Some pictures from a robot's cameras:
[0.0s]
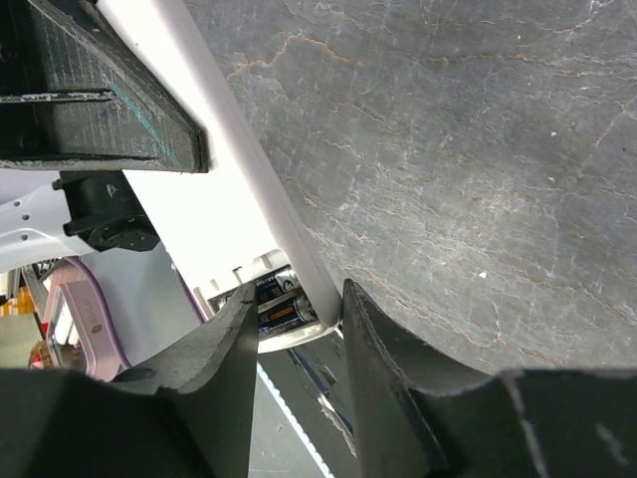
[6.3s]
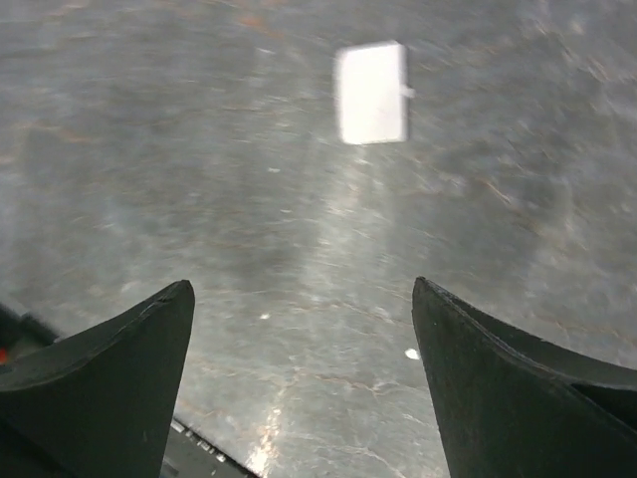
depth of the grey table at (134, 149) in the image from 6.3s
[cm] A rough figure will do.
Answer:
31 centimetres
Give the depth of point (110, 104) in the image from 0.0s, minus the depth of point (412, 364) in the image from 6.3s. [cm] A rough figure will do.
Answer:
-11 centimetres
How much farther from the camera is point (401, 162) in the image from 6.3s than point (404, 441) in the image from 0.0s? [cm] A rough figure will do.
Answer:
17 centimetres
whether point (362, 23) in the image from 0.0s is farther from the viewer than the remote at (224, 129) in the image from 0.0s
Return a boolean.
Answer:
true
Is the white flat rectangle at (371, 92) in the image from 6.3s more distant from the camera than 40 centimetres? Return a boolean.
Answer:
false
